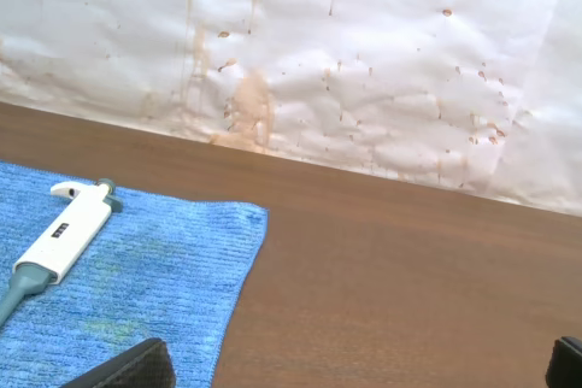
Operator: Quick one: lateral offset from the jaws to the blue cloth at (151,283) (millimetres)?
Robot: 181 mm left
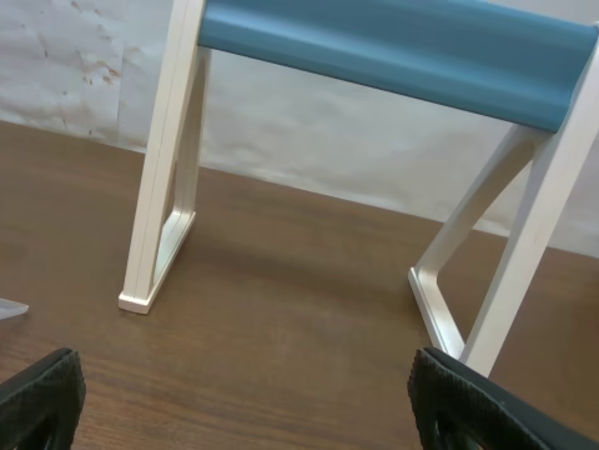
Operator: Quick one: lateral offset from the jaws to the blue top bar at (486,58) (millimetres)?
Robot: 155 mm right
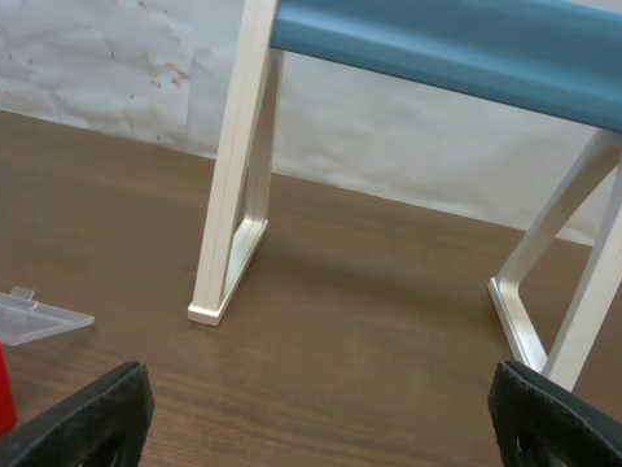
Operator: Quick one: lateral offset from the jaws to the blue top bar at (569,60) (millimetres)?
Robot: 155 mm right
